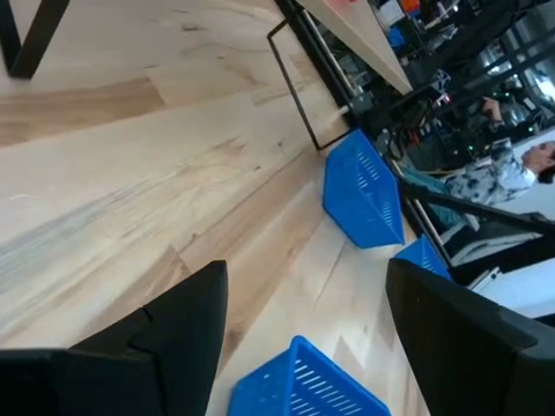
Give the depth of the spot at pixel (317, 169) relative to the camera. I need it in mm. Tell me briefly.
It's 520 millimeters away.

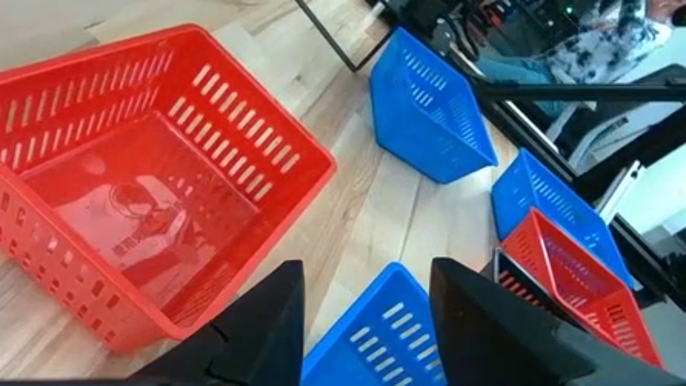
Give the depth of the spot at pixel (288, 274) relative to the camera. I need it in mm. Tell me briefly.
It's 97 millimeters away.

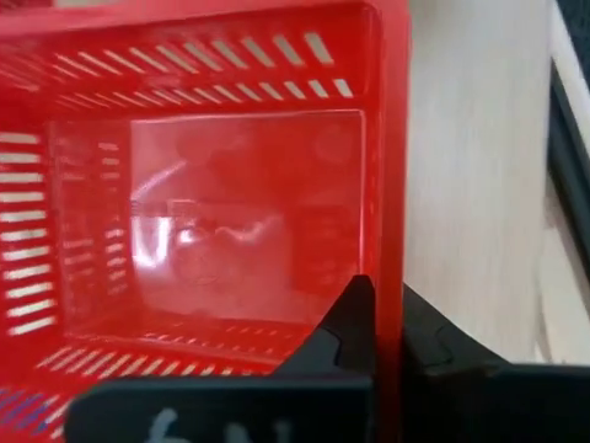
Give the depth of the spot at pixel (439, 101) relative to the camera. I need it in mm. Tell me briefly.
It's 287 millimeters away.

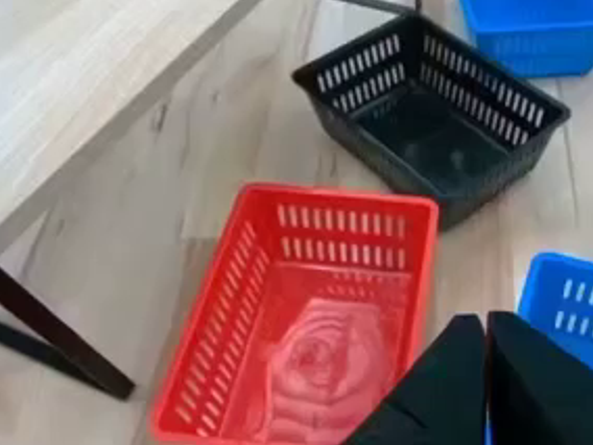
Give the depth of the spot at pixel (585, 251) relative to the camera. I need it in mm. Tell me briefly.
It's 411 millimeters away.

